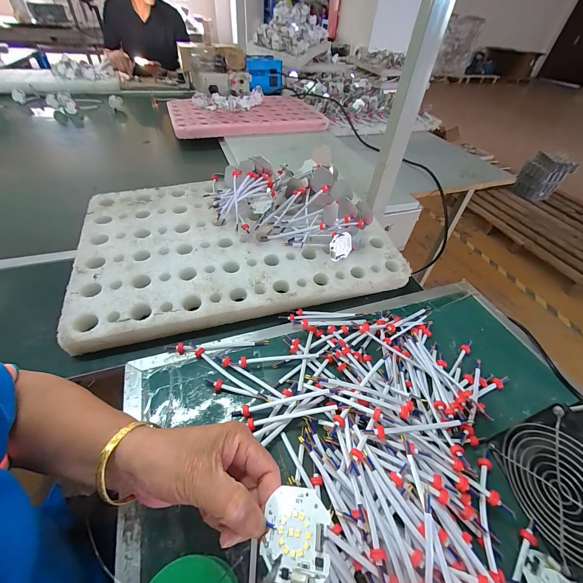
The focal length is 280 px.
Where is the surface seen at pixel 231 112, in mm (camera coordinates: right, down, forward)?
(-218, -656, 1017)

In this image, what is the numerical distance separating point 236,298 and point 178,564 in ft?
0.978

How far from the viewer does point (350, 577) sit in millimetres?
237

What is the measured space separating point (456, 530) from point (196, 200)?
2.038 feet

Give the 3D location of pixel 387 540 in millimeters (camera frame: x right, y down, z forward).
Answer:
(85, 219, 245)

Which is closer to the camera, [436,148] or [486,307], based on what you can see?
[486,307]

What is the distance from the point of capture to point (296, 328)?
432 mm

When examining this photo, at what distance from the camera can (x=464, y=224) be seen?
2157mm

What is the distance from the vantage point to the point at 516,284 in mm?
1754

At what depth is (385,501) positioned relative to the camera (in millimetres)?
265

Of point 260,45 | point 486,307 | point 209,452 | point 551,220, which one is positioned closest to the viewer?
point 209,452

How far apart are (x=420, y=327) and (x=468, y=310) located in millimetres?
121

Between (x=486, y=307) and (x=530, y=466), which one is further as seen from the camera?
(x=486, y=307)

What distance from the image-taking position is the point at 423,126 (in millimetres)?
1231

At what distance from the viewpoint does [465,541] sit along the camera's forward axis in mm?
249

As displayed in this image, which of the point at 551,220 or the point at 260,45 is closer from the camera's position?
the point at 260,45

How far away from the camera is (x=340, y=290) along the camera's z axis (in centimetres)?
46.4

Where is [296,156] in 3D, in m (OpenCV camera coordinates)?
(0.017, -0.439, 0.906)

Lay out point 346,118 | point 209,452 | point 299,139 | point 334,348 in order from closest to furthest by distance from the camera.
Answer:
1. point 209,452
2. point 334,348
3. point 299,139
4. point 346,118

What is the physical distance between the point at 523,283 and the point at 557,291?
16.7 cm

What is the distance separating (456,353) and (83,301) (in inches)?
21.96

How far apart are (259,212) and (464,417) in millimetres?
460

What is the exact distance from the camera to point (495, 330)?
46.1 centimetres
